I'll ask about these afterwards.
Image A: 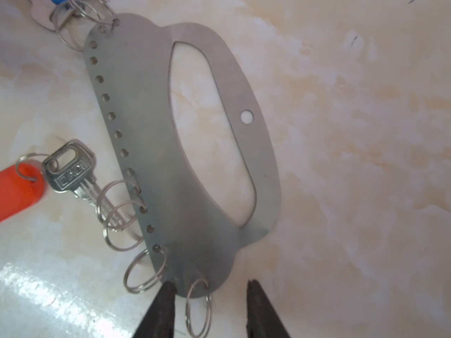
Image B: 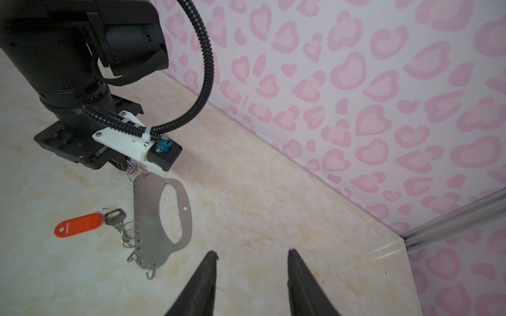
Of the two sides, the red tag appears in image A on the left.
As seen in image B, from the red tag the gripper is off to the right.
